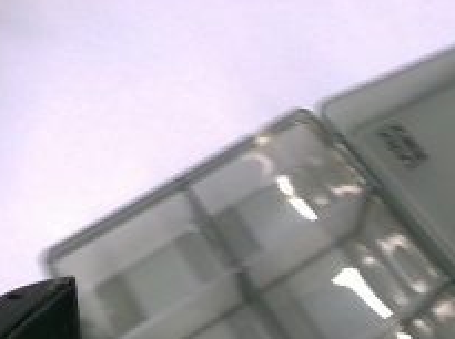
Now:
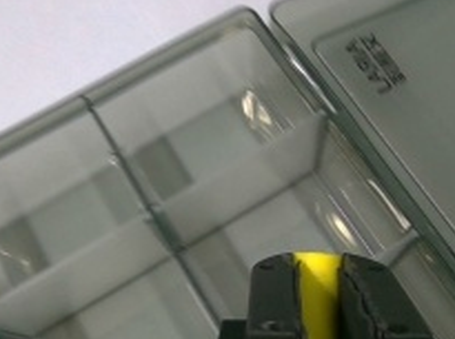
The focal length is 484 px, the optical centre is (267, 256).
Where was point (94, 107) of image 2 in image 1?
[187, 186]
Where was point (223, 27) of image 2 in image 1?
[283, 124]
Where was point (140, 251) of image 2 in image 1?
[222, 300]
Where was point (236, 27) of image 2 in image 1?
[293, 123]
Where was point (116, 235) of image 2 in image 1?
[212, 285]
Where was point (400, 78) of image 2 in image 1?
[424, 156]
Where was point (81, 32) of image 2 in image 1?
[161, 126]
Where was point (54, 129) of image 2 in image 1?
[157, 204]
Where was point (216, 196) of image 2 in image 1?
[284, 253]
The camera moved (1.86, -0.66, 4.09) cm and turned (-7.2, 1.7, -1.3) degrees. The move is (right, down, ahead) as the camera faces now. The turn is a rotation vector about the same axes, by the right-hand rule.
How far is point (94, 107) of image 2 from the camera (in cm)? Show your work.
In image 1: (187, 186)
Lens distortion: small
Corrected for the turn = (187, 186) rotated by (7.2, -1.7, 1.3) degrees = (172, 120)
Parallax in x = 172 − 94 = 78 px
Pixels from centre = 172 − 267 = -95 px
Depth = (focal length × move right − pixels from centre × move ahead) ÷ parallax = (484 × 1.86 − (-95) × 4.09) ÷ 78 = (900.24 − (-388.55)) ÷ 78 = 1288.79 ÷ 78 = 16.5 cm
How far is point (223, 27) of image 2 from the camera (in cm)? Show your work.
In image 1: (283, 124)
Lens distortion: small
Corrected for the turn = (283, 124) rotated by (7.2, -1.7, 1.3) degrees = (273, 56)
Parallax in x = 273 − 223 = 50 px
Pixels from centre = 273 − 267 = 6 px
Depth = (focal length × move right − pixels from centre × move ahead) ÷ parallax = (484 × 1.86 − 6 × 4.09) ÷ 50 = (900.24 − 24.54) ÷ 50 = 875.7 ÷ 50 = 17.5 cm
